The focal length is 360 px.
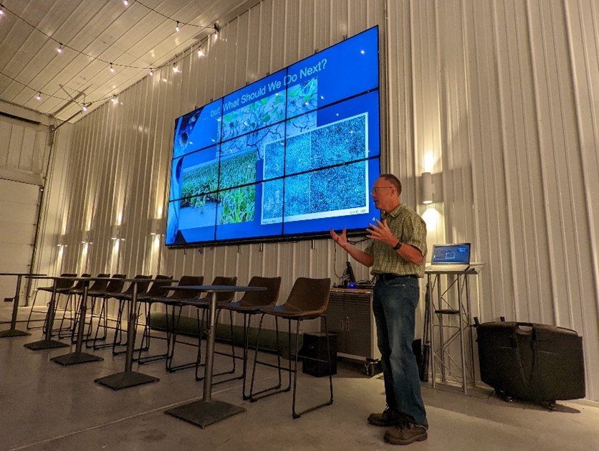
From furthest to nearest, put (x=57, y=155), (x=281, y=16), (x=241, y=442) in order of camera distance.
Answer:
(x=57, y=155), (x=281, y=16), (x=241, y=442)

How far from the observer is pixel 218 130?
20.6 feet

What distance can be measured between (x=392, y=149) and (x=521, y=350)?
245 cm

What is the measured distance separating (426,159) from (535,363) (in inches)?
86.9

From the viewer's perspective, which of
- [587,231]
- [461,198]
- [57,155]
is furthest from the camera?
[57,155]

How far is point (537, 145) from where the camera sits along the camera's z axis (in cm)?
335

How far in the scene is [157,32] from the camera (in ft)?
23.1

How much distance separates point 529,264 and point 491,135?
1.32m

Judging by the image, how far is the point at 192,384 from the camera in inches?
127

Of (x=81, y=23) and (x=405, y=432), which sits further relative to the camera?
(x=81, y=23)

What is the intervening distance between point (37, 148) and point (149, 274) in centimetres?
704

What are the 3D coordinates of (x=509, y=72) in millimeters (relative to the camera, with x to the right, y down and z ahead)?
(2094, -1525, 3588)

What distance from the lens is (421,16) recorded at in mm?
4273

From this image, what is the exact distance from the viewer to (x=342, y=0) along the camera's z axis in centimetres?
507

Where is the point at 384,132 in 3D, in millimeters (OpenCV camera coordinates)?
(1036, -1137, 4383)

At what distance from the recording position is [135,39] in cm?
729

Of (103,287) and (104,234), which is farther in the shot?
(104,234)

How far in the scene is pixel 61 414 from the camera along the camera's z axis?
8.05 ft

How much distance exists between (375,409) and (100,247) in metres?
8.40

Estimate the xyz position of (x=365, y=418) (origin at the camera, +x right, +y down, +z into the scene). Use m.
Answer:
(0.45, 1.33, 2.48)

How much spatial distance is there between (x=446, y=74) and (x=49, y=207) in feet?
38.0

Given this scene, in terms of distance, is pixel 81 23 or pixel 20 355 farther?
pixel 81 23

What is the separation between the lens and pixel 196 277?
4938mm
